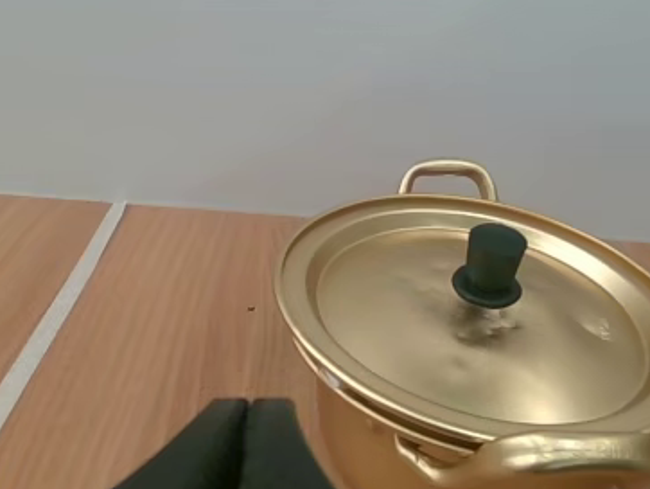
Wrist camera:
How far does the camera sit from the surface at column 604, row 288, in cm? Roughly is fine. About 31 cm.
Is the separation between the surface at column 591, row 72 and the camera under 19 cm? No.
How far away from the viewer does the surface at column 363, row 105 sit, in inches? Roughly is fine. About 18 in.
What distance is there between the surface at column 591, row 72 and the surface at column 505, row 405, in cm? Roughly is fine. About 28 cm.
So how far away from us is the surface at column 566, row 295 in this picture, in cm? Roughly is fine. About 30 cm.
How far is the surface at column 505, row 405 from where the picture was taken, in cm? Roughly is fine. About 23 cm.
